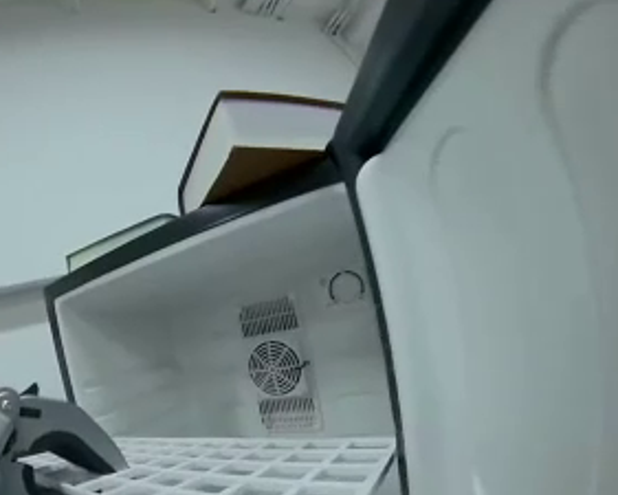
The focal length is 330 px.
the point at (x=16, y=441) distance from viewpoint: 13 cm
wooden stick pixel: no wooden stick visible
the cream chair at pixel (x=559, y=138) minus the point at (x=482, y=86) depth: not in frame
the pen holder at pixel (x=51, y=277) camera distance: no pen holder in this image
